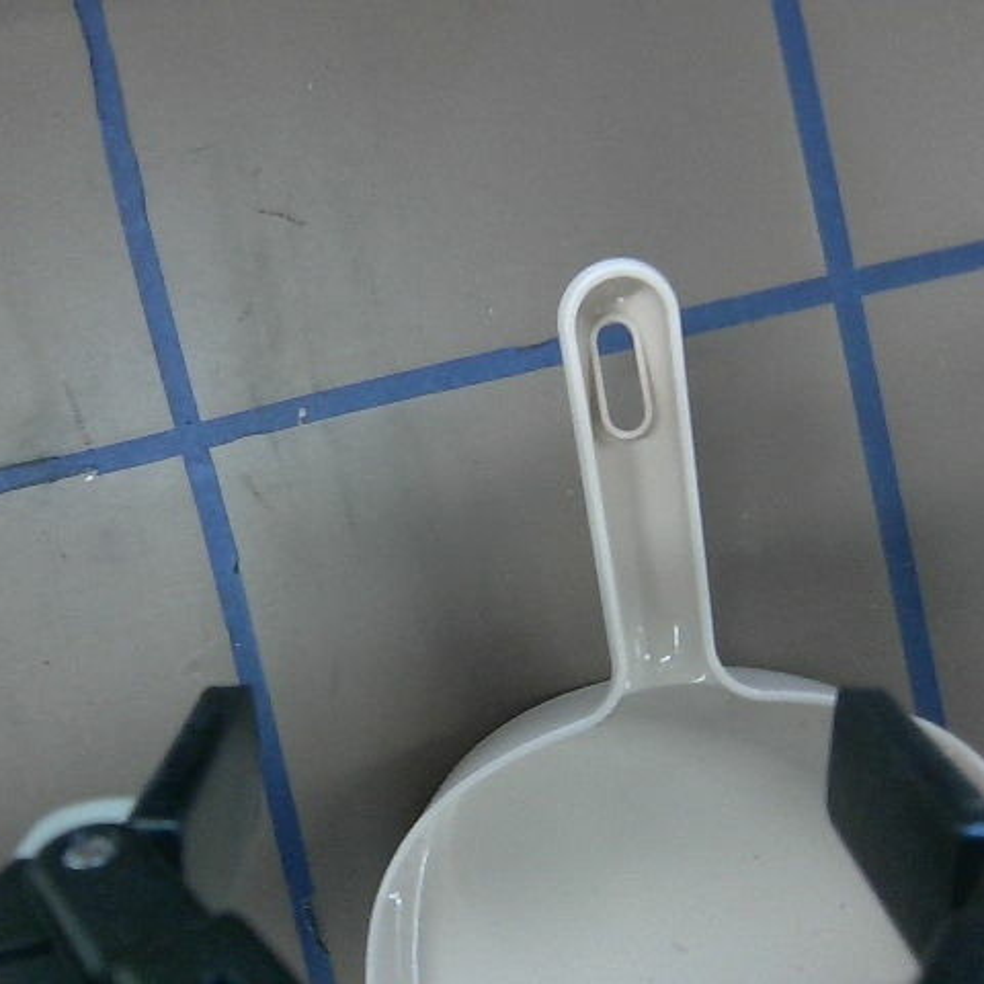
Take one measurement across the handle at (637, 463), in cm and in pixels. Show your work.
Real size: about 15.0 cm
Edge pixels: (611, 262), (667, 684)
Size in pixels = sqrt((667 - 611)^2 + (684 - 262)^2) = 426 px
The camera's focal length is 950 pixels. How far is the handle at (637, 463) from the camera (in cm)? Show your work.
Distance from the camera = focal length * real size / size in pixels = 950 * 15.0 / 426 = 33.5 cm
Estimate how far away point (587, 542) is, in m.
0.337
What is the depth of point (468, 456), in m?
0.337
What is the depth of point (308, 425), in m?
0.339
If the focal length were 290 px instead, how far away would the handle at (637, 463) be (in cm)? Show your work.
Distance from the camera = focal length * real size / size in pixels = 290 * 15.0 / 426 = 10.2 cm
